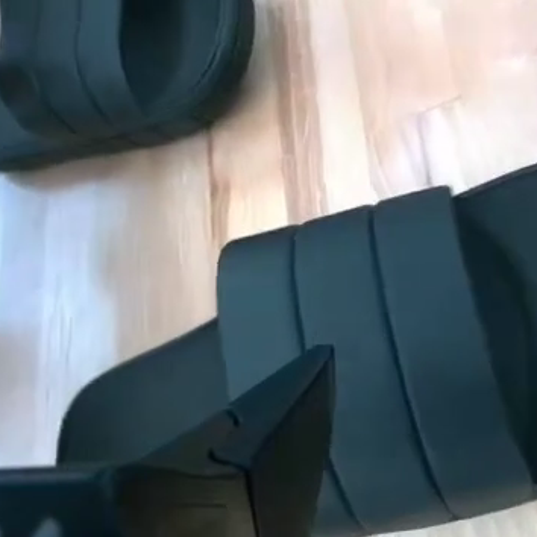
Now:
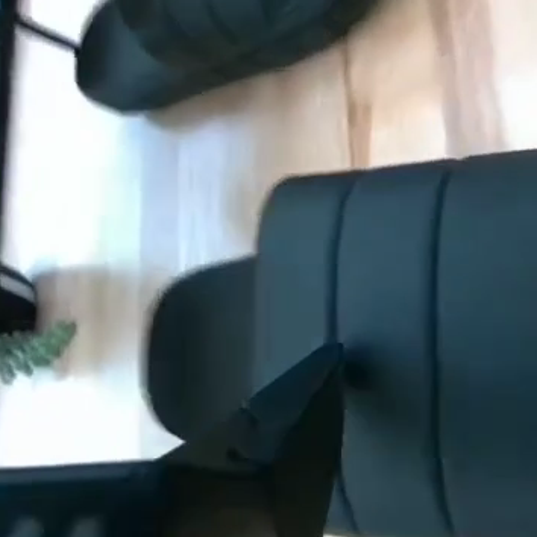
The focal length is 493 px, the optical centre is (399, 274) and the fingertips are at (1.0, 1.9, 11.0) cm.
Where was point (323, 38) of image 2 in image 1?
[190, 128]
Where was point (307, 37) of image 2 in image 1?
[176, 125]
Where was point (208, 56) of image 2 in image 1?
[81, 132]
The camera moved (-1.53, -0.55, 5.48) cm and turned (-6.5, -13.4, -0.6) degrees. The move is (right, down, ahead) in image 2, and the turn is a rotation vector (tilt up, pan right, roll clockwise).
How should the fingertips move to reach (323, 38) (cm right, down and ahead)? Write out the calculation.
Match in image 1: (190, 128)
Lens distortion: small
Corrected for the turn = (190, 128) rotated by (6.5, 13.4, 0.6) degrees = (312, 75)
Disparity in y = 75 - 38 = 37 px
Pixels from centre = 75 - 274 = -199 px
Depth = (focal length * move down - pixels from centre * move ahead) / disparity = (493 * (-0.55) - (-199) * 5.48) / 37 = (-271.15 - (-1090.52)) / 37 = 819.37 / 37 = 22.1 cm
Right of the camera = (x - centre x) * depth / focal length = (323 - 399) * 22.1 / 493 = -3.4 cm
Down from the camera = (y - centre y) * depth / focal length = (38 - 274) * 22.1 / 493 = -10.6 cm
Offset = (right, down, depth) - fingertips = (-3.4, -10.6, 22.1) - (1.0, 1.9, 11.0) = (-4.4, -12.5, 11.1) cm
Would closing now pinch that exact spot? no
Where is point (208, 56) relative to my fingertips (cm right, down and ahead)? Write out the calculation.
Match in image 1: (81, 132)
Lens distortion: small
Corrected for the turn = (81, 132) rotated by (6.5, 13.4, 0.6) degrees = (218, 86)
Disparity in y = 86 - 56 = 30 px
Pixels from centre = 86 - 274 = -188 px
Depth = (focal length * move down - pixels from centre * move ahead) / disparity = (493 * (-0.55) - (-188) * 5.48) / 30 = (-271.15 - (-1030.24)) / 30 = 759.09 / 30 = 25.3 cm
Right of the camera = (x - centre x) * depth / focal length = (208 - 399) * 25.3 / 493 = -9.8 cm
Down from the camera = (y - centre y) * depth / focal length = (56 - 274) * 25.3 / 493 = -11.2 cm
Offset = (right, down, depth) - fingertips = (-9.8, -11.2, 25.3) - (1.0, 1.9, 11.0) = (-10.8, -13.1, 14.3) cm
Would closing now pinch that exact spot? no
